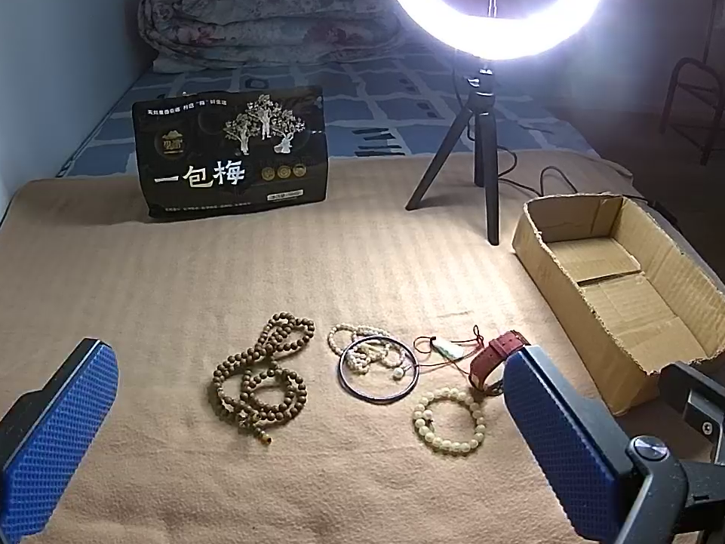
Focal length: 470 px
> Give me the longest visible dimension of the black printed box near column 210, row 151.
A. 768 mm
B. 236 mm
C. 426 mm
B
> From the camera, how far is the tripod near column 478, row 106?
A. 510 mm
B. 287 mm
A
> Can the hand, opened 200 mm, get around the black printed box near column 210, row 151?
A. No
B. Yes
B
